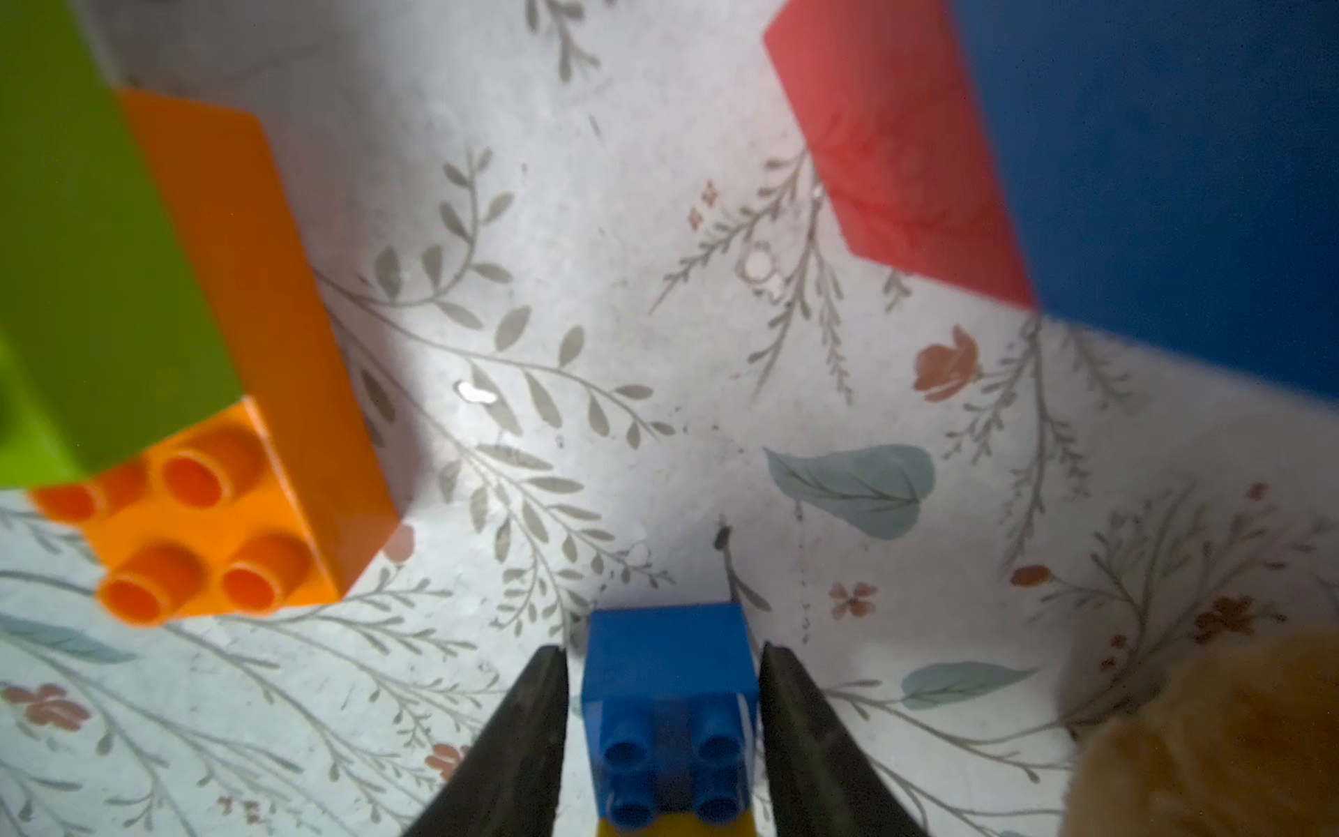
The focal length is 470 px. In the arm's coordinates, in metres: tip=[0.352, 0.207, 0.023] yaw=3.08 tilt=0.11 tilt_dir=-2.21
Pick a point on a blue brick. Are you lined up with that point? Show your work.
Blue brick: pixel (671, 668)
Where the gripper would land: (667, 677)
Error right in the image: about 0.000 m
Error up in the image: about 0.011 m
Image right, in the arm's axes = (cos(yaw), sin(yaw)) = (cos(3.08), sin(3.08)) = (-0.998, 0.062)
Image up, in the arm's axes = (-sin(yaw), cos(yaw)) = (-0.062, -0.998)
Move = error right * image right + error up * image up = 0.000 * (-0.998, 0.062) + 0.011 * (-0.062, -0.998) = (-0.001, -0.011) m
Target = tip + move = (0.352, 0.207) + (-0.001, -0.011) = (0.351, 0.196) m
Length of the move = sqrt((-0.001)^2 + (-0.011)^2) = 0.011 m
Lined up (within 0.02 m)? 0.011 < 0.02, so yes
